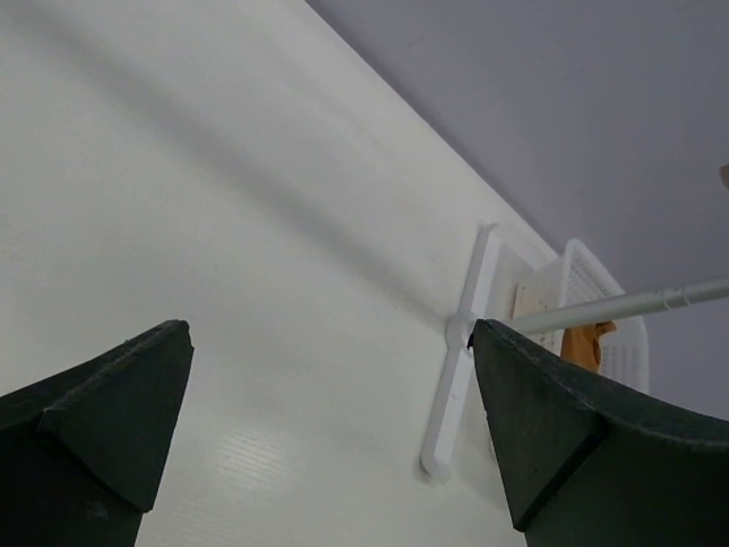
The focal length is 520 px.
more distant of the point at [264, 270] / the point at [481, 434]: the point at [481, 434]
the point at [65, 446] vs the point at [521, 489] closest: the point at [65, 446]
the point at [662, 368] depth value: 896 mm
the point at [323, 297] range from camera: 526 mm
the point at [317, 307] distance from viewpoint: 518 mm
distance between the point at [264, 270] and the point at [317, 307]: 68 mm
line length the point at [65, 446] to the point at [323, 297]: 443 mm
